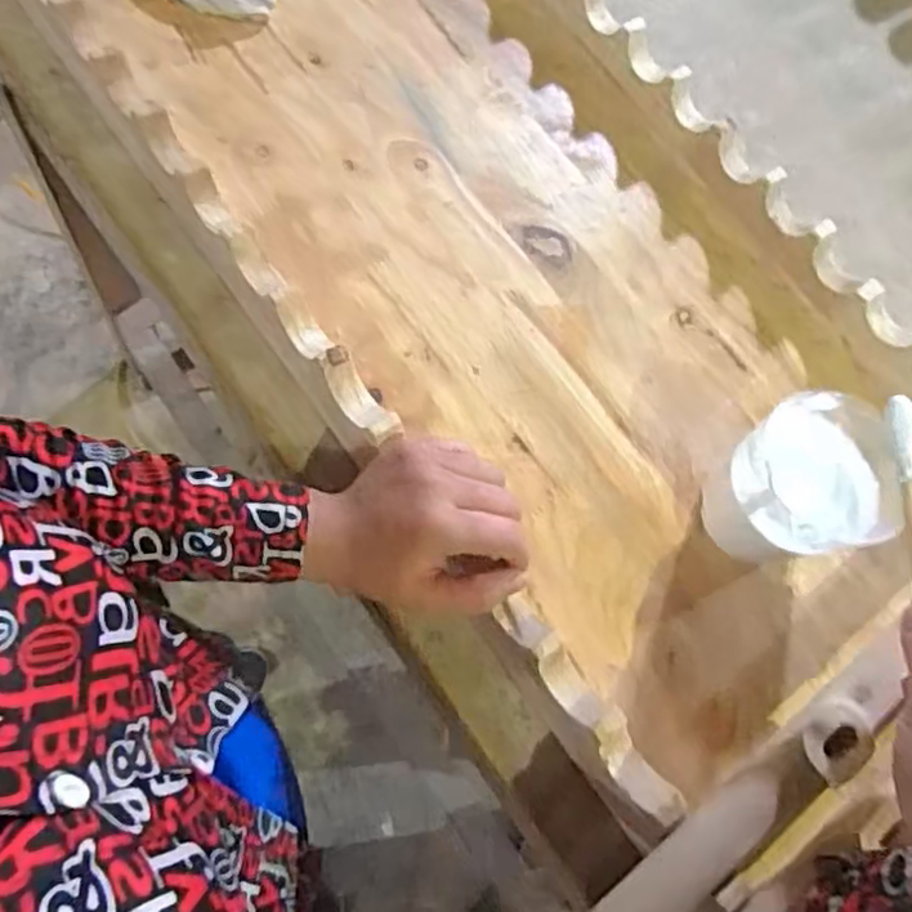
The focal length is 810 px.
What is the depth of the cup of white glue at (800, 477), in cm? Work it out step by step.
Edge pixels: (702, 495), (899, 495)
Real span ≈ 11.8 cm
Apparent span = 899 - 702 = 197 px
Depth = focal length × real span / apparent span = 810 × 11.8 / 197 = 48.5 cm
